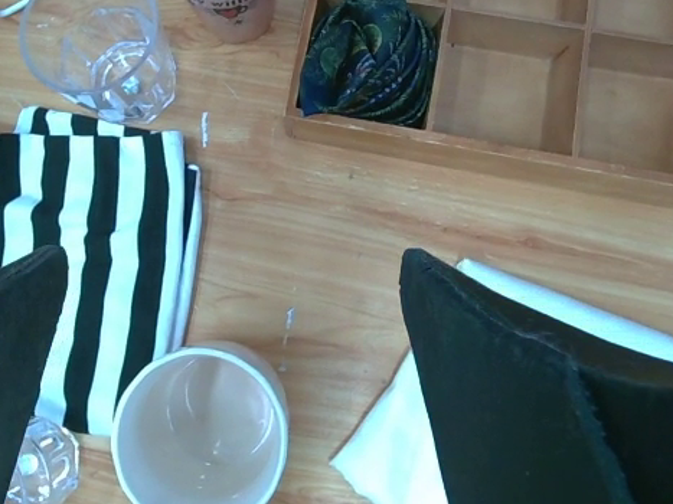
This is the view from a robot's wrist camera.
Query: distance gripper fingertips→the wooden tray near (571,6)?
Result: 13.2 in in a straight line.
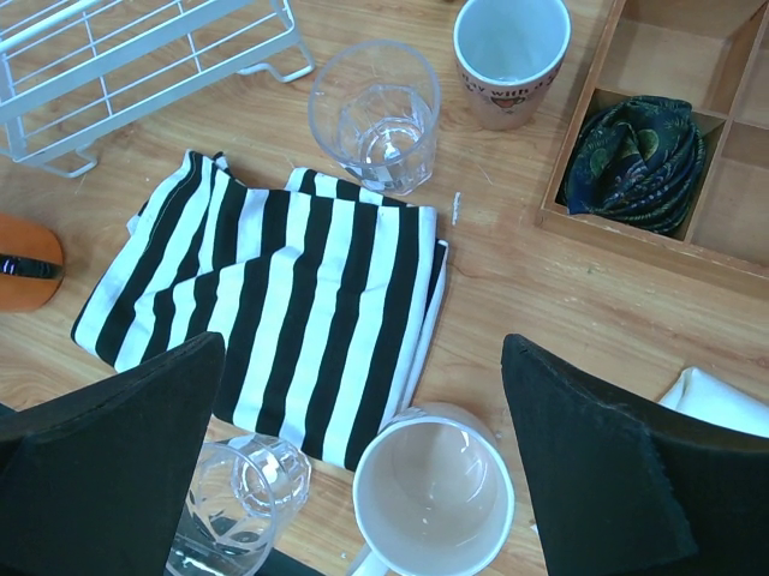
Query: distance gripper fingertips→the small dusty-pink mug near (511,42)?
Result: 10.9 in in a straight line.
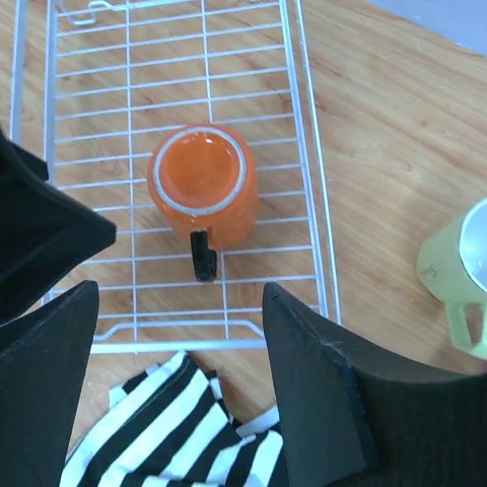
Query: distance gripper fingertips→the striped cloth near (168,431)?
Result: 10.9 in in a straight line.
